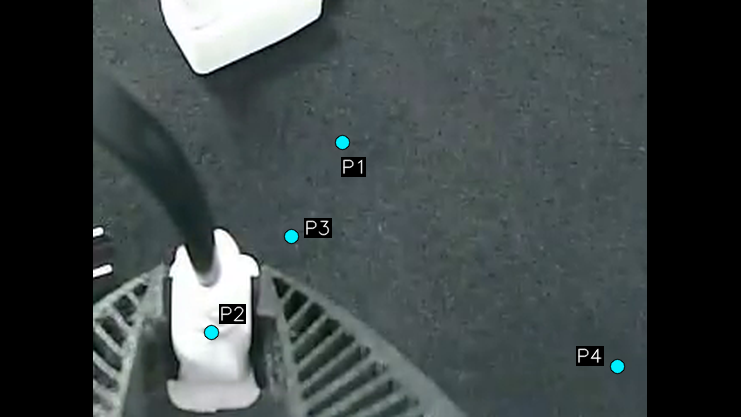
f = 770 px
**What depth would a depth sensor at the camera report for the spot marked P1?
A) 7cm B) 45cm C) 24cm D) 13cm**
C

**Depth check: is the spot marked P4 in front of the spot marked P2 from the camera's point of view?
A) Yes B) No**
B

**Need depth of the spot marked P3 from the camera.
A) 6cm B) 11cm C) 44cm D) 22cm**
D

